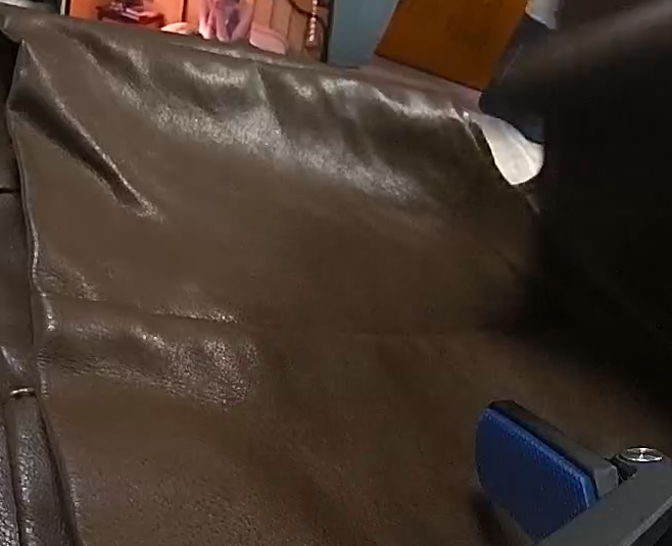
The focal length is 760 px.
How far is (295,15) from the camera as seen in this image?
376mm

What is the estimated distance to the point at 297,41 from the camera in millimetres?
380

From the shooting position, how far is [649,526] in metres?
0.080

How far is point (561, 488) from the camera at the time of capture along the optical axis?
0.110 meters

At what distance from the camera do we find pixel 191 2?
33.2 cm

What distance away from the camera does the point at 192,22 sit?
1.099 feet

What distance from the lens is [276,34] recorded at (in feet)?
1.211
